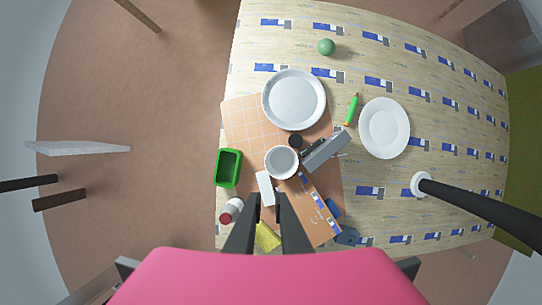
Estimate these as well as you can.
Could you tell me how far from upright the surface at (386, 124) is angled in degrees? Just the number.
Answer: 90
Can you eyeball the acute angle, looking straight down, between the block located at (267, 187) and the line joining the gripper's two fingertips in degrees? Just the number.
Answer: 75
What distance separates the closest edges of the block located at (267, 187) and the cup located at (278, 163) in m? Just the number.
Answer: 0.008
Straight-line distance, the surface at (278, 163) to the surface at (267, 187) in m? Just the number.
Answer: 0.077
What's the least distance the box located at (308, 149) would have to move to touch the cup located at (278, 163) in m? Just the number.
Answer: 0.008
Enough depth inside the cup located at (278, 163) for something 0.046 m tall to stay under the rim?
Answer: yes
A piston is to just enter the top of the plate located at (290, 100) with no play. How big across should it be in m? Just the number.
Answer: 0.178
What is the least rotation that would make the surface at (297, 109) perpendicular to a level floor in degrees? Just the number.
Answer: 90
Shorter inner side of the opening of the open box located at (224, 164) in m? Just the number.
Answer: 0.050
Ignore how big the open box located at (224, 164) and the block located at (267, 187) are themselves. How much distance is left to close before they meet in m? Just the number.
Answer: 0.048
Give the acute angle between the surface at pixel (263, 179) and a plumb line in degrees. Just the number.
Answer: 90
